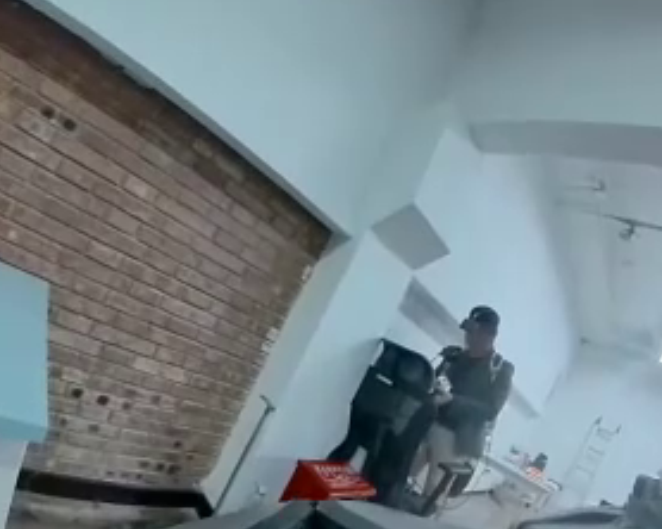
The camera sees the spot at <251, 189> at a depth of 1.35 m.
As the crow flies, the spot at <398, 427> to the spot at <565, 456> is 4.99 m.
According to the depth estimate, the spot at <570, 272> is 4.13 m from the camera.
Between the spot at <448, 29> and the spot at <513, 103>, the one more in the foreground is the spot at <513, 103>.
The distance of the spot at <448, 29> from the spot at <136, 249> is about 1.87 m.
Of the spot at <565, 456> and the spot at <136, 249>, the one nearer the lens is the spot at <136, 249>.
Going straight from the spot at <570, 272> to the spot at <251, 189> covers 4.32 m.
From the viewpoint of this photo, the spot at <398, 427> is 1.49 m away.
